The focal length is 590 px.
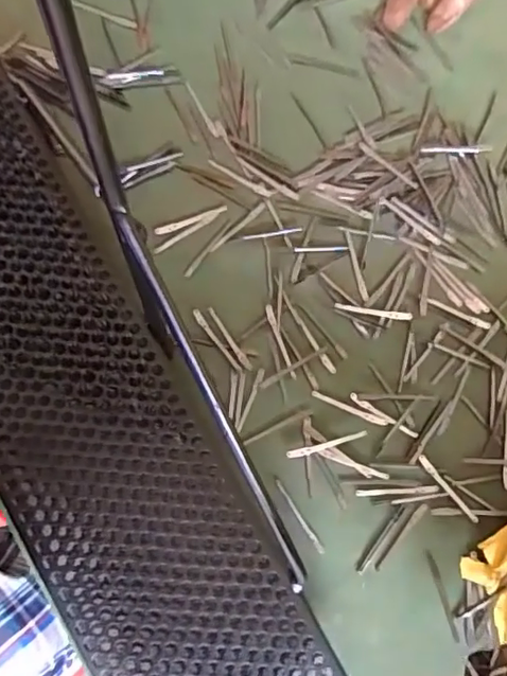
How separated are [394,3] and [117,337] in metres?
0.442

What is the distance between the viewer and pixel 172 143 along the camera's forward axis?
579 millimetres

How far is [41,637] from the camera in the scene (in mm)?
488

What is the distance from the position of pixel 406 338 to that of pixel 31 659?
423 mm

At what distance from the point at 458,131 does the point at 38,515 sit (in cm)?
49.7

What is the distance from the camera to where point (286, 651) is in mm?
368

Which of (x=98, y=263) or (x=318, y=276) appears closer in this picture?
(x=98, y=263)

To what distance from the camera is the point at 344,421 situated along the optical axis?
48.8cm

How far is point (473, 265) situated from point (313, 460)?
23.0 centimetres

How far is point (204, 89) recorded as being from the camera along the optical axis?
0.589m

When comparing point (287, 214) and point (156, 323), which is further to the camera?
point (287, 214)

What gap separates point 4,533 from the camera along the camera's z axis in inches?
21.33

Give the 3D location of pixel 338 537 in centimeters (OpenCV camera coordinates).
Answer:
(6.9, 16.2, 45.6)

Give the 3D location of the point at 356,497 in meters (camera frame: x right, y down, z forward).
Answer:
(0.085, 0.132, 0.468)

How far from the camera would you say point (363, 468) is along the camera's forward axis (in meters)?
0.475

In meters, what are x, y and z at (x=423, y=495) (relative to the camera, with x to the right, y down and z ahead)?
(0.140, 0.131, 0.468)

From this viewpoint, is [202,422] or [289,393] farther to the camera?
[289,393]

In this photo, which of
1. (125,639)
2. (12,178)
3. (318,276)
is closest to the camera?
(125,639)

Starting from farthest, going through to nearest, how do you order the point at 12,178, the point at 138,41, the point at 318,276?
the point at 138,41 → the point at 318,276 → the point at 12,178

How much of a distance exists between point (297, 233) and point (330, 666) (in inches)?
14.06

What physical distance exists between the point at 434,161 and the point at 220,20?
251mm

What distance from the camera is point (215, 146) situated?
1.894 feet

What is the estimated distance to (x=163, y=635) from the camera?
369mm
